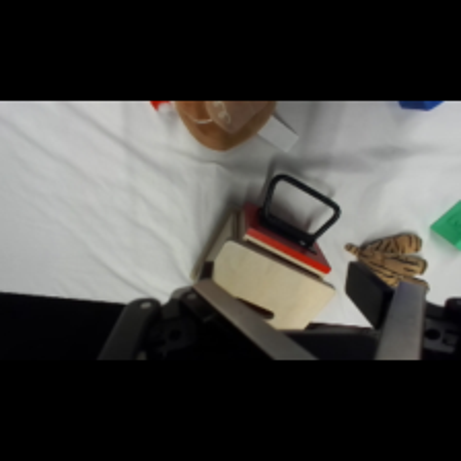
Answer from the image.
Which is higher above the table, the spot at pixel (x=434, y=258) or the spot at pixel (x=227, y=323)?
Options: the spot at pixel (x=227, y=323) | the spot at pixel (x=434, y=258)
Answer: the spot at pixel (x=227, y=323)
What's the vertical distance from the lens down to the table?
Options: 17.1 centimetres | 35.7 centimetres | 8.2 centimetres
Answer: 35.7 centimetres
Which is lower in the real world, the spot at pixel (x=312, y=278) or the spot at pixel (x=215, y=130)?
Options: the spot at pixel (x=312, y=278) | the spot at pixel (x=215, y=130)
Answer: the spot at pixel (x=215, y=130)
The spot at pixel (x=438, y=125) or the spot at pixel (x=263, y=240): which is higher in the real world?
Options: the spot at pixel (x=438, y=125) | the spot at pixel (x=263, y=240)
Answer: the spot at pixel (x=263, y=240)
